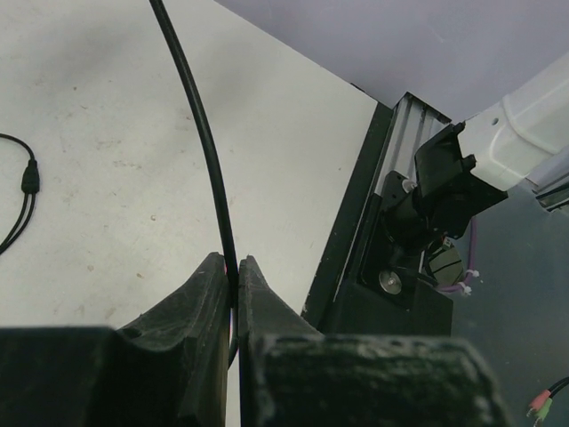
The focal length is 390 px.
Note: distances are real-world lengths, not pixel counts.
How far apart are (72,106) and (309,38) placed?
43.4 centimetres

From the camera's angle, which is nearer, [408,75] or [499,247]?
[499,247]

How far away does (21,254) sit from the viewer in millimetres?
304

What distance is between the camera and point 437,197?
15.66 inches

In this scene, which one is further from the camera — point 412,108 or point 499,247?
point 412,108

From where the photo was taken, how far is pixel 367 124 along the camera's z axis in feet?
2.00

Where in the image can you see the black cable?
(205, 133)

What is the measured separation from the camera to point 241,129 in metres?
0.49

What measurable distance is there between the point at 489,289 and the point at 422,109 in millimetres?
331

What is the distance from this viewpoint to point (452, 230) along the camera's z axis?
42.0cm

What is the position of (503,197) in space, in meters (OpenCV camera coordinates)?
(0.205, -0.015, 0.382)

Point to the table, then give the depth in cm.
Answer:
(94,71), 43.8 cm

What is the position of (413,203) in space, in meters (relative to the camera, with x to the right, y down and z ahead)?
(0.144, -0.011, 0.450)

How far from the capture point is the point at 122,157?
1.293 feet

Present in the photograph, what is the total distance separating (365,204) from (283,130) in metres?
0.15

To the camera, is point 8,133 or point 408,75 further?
point 408,75

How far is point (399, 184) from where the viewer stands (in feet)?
1.80

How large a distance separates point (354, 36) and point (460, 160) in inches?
14.85

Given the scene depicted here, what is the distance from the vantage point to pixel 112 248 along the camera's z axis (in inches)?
13.39
